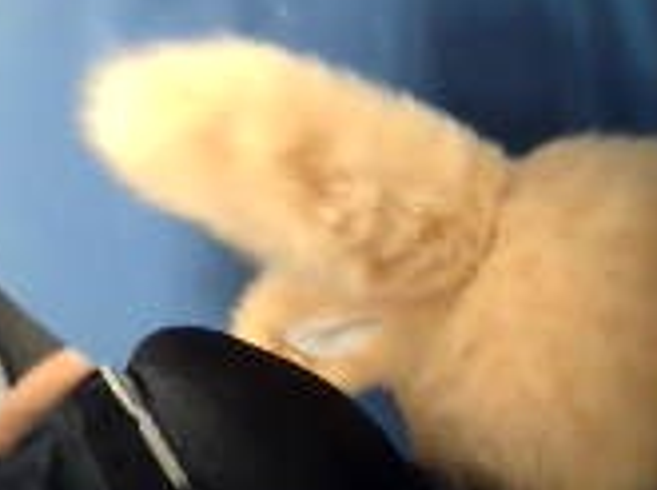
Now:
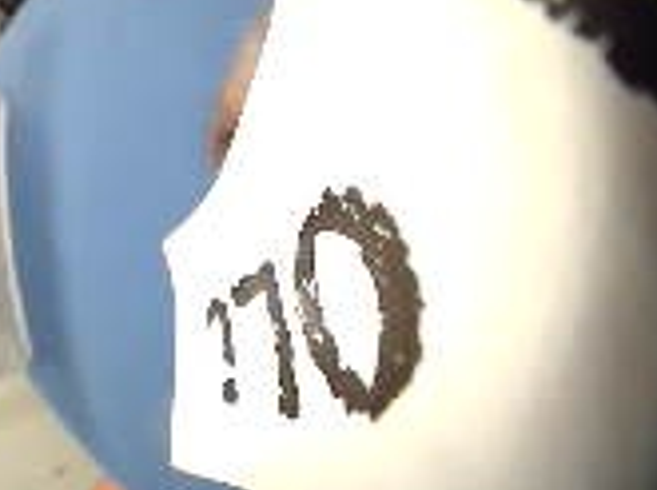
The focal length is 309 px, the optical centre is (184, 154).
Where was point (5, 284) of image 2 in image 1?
out of view
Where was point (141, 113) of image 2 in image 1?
out of view
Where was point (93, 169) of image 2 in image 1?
out of view
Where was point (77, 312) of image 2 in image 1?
out of view
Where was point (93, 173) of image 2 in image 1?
out of view
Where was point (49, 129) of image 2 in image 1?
out of view
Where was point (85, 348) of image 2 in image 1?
out of view
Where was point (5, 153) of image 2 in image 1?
out of view
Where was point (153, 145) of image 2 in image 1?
out of view
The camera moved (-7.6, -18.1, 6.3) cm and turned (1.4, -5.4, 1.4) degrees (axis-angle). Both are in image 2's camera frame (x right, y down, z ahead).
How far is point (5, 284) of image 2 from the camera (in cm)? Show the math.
Same point in image 1: out of view, so can't triangulate
Depth: about 27.9 cm
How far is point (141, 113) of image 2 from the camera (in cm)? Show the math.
Same point in image 1: out of view, so can't triangulate
Depth: about 14.6 cm
